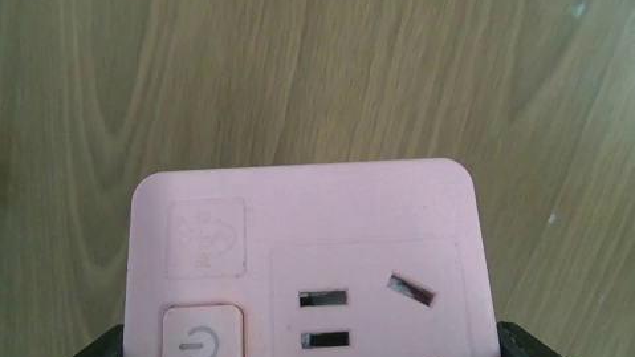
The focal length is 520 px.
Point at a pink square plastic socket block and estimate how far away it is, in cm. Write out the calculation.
Location: (309, 341)
Edges: (125, 320), (495, 320)
Size in the image = 495 − 125 = 370 px
Actual size ≈ 5.7 cm
Distance from the camera = focal length × actual size / size in the image = 520 × 5.7 / 370 = 8.0 cm
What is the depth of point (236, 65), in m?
0.186
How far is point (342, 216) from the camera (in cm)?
8.4
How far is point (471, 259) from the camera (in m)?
0.082
